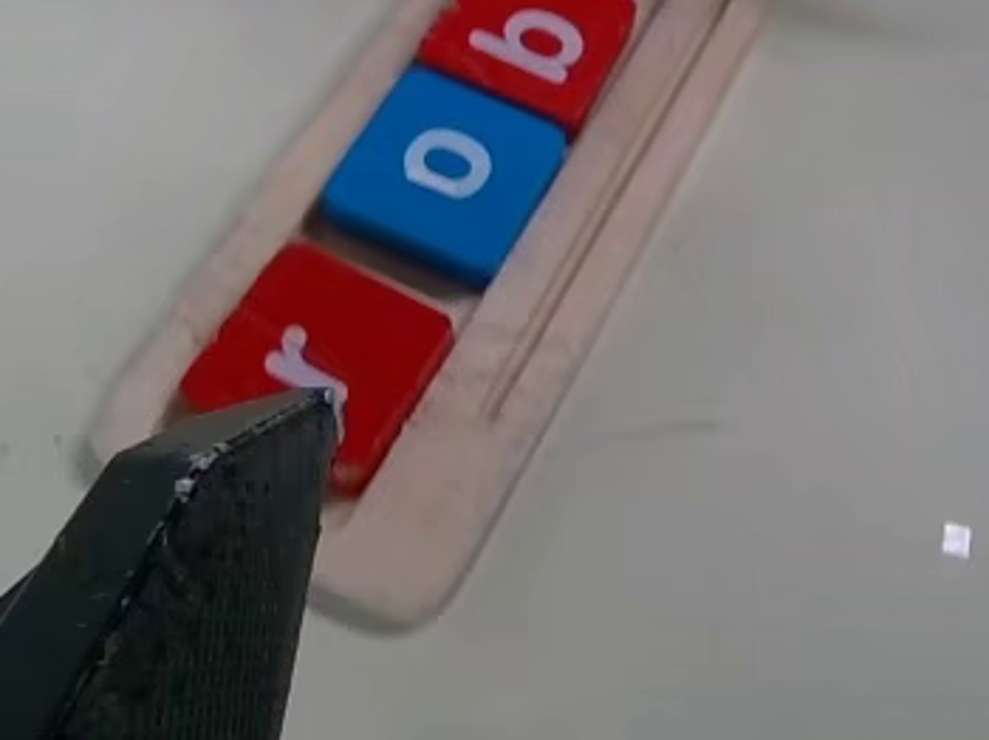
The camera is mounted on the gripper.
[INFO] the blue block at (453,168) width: 31 mm.
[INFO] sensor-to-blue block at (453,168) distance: 184 mm.
